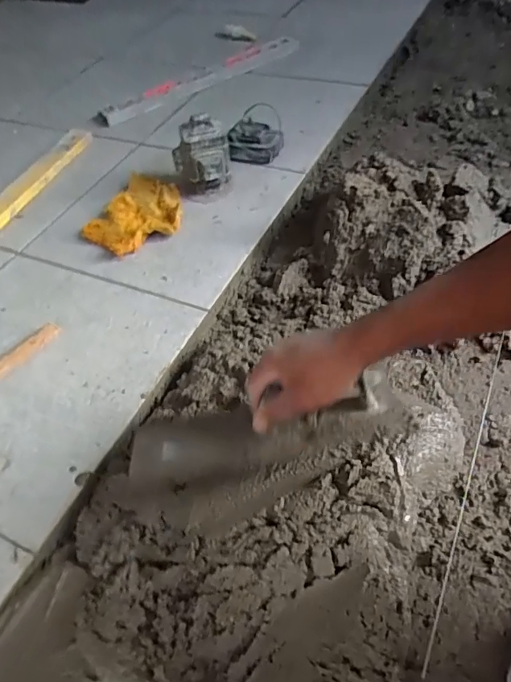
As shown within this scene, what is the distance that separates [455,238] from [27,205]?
31.25 inches

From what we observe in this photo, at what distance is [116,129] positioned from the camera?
1143mm

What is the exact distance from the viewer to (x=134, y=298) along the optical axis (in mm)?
770

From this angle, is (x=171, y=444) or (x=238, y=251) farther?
(x=238, y=251)

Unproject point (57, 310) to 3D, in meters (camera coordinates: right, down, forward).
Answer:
(-0.320, -0.049, 0.768)

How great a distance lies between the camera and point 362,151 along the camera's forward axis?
110.3cm

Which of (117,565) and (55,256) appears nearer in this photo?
(117,565)

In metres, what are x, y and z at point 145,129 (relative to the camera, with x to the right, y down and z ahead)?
(-0.255, -0.487, 1.129)

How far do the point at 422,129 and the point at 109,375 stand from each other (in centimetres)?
88.4

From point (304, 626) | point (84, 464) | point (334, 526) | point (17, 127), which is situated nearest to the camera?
point (304, 626)

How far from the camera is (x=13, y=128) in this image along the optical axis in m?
1.221

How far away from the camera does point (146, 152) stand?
1087 millimetres

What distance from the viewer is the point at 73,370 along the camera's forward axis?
2.216ft

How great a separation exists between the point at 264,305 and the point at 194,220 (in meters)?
0.227

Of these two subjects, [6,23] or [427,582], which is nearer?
[427,582]

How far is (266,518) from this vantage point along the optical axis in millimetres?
496

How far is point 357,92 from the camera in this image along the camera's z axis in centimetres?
117.3

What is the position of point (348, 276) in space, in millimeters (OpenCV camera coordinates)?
(147, -101, 767)

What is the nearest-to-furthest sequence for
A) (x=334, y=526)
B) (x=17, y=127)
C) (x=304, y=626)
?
(x=304, y=626) < (x=334, y=526) < (x=17, y=127)

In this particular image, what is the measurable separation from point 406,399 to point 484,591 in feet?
0.739

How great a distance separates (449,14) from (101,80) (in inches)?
40.77

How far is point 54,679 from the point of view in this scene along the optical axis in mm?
432

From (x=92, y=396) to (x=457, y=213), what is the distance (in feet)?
2.013
